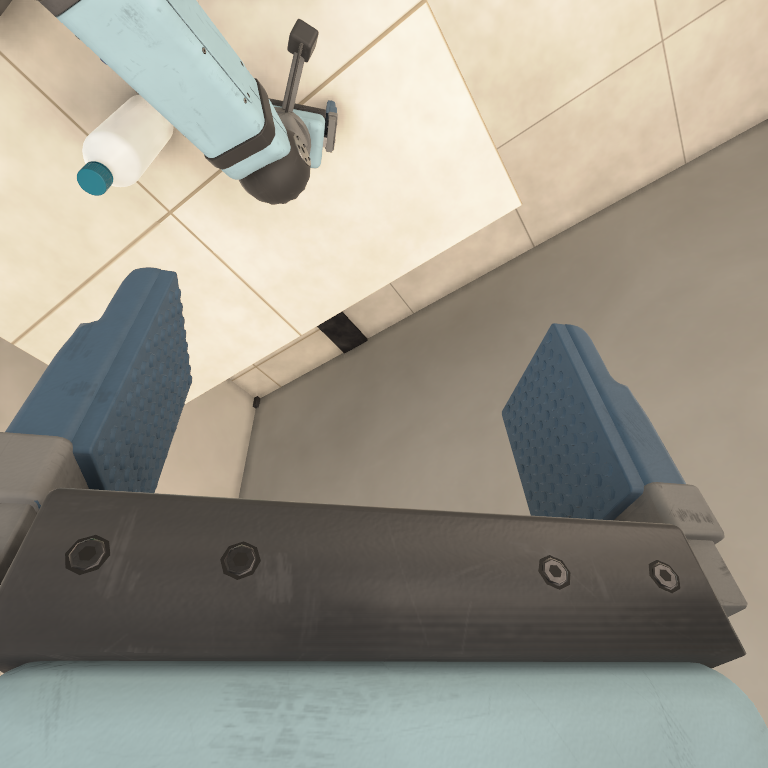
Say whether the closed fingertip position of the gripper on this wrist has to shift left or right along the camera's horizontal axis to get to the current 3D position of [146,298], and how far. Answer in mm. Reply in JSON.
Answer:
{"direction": "left", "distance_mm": 46}

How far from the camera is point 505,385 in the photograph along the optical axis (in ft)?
4.493

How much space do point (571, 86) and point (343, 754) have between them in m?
1.612

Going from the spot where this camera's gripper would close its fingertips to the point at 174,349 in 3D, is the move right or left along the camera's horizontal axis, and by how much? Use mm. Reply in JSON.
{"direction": "left", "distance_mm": 46}

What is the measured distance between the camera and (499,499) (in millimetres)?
1171

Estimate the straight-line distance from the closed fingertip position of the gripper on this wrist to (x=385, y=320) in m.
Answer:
1.749

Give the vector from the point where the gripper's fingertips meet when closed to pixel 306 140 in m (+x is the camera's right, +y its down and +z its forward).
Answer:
(-0.080, -0.261, 0.388)

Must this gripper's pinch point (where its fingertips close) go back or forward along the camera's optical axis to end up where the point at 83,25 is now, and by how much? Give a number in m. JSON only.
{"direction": "forward", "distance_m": 0.170}

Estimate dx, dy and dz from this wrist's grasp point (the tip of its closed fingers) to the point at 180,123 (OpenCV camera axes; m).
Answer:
(-0.161, -0.204, 0.252)

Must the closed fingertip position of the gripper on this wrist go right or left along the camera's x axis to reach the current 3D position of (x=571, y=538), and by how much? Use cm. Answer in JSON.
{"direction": "right", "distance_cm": 3.4}

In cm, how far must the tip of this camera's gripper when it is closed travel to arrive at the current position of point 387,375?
158.0

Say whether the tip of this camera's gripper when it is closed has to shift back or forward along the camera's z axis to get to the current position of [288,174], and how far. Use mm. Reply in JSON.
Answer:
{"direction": "forward", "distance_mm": 335}

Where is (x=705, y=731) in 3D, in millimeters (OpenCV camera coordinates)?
(38, 41, 55)

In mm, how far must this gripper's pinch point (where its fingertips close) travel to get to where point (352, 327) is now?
1747

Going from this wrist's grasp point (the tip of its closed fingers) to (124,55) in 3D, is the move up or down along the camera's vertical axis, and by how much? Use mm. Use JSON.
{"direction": "up", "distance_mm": 219}

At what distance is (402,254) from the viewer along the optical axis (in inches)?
30.72

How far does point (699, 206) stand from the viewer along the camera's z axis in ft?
4.401

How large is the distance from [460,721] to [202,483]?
1.789 m

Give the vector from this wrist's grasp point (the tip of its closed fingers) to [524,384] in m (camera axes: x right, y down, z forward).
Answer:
(0.046, 0.009, 0.006)

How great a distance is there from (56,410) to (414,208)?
27.99 inches
